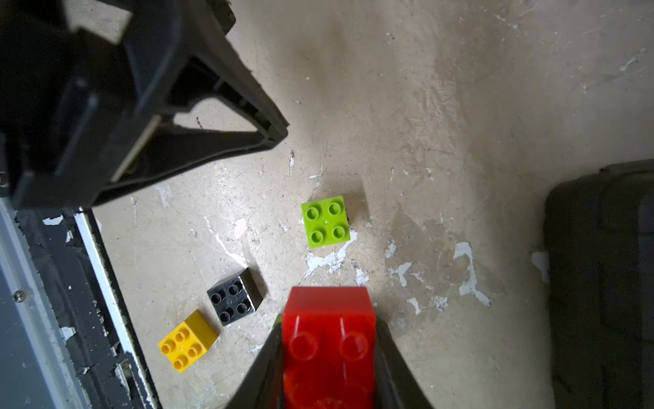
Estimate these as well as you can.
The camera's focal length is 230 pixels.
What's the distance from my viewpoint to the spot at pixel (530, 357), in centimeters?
20.9 centimeters.
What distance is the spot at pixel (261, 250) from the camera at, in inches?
8.2 inches.
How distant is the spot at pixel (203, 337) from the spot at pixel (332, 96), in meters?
0.226 meters.
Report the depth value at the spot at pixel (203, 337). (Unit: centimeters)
20.0 centimeters.
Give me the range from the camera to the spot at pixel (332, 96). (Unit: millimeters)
200 millimeters.
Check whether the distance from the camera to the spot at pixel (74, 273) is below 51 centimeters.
Yes.
